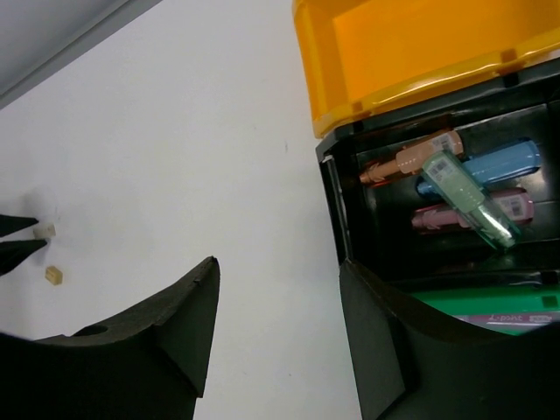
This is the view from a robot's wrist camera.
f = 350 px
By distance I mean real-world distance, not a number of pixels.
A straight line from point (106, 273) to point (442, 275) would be 49.7 cm long.
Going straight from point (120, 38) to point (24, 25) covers 19.4 cm.
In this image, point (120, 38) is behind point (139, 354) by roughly 40.0 cm.
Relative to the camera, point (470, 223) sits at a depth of 25.2 cm.
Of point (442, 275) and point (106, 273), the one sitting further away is point (106, 273).
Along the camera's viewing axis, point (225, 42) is 37.6 cm out.
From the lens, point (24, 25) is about 52.5 cm away.
